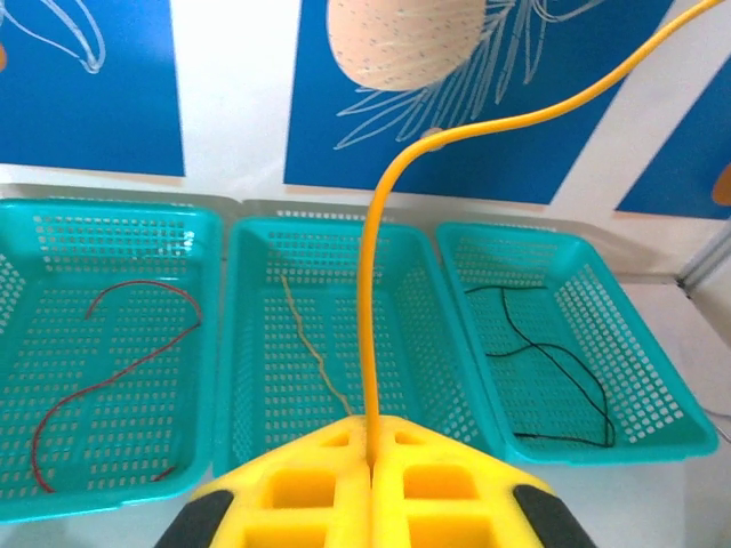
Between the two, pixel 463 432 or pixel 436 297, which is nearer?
pixel 463 432

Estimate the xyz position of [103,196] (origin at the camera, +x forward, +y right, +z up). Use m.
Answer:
(0.573, -0.338, 0.098)

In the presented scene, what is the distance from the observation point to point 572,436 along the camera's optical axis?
1.856ft

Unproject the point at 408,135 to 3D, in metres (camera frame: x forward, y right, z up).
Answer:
(0.580, 0.054, 0.178)

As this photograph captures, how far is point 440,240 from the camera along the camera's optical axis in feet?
2.04

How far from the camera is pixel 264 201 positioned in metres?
0.62

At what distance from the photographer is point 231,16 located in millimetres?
448

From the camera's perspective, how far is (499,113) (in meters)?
0.58

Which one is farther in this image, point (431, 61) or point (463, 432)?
point (431, 61)

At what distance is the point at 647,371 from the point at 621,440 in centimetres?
9.4

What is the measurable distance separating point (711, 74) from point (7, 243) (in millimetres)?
899

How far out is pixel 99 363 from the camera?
502 mm

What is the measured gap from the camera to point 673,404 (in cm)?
52.6

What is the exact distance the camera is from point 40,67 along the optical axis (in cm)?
45.4

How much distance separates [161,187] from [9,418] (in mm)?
302

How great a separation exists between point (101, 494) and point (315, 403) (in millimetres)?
239

